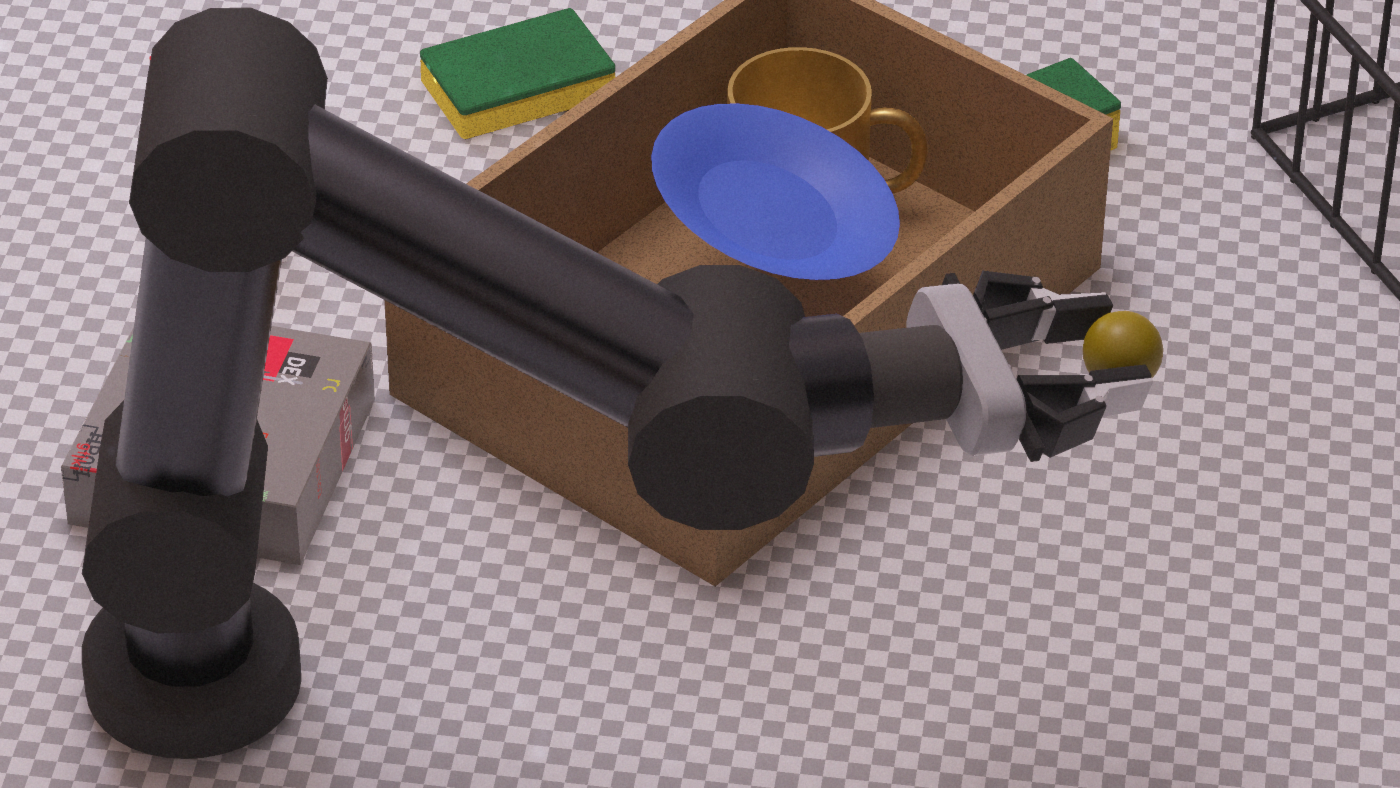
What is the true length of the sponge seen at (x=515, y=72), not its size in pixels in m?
0.12

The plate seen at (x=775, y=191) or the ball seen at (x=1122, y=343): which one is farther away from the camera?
plate

